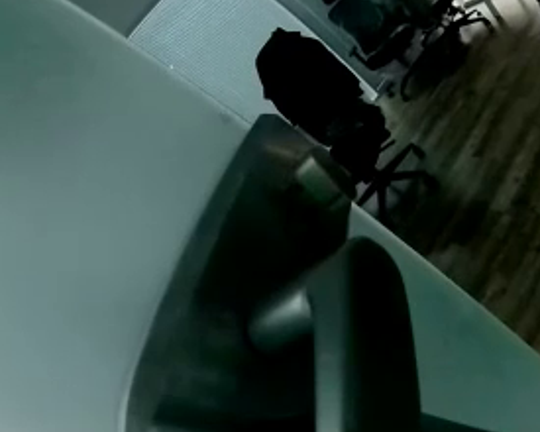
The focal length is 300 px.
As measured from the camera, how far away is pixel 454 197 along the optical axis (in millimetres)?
1305

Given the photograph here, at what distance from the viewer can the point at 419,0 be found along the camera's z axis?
200.7 centimetres

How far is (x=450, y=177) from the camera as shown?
4.615 feet

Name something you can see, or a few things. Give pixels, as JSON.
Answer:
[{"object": "dark handle fitting", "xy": [266, 211]}]

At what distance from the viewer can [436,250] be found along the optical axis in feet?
4.05

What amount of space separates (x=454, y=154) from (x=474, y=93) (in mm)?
548

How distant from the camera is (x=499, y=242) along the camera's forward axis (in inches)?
37.20

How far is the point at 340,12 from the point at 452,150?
1778 millimetres

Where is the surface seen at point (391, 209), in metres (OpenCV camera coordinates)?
(0.746, -0.058, 1.741)

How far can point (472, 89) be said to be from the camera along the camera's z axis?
1.64m

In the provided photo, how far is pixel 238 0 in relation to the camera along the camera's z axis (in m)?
2.57

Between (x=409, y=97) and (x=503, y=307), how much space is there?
214.2cm

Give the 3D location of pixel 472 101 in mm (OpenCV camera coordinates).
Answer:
(1232, -799, 1576)

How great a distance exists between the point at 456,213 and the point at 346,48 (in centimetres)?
229.3

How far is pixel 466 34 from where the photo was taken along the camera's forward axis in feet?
6.94
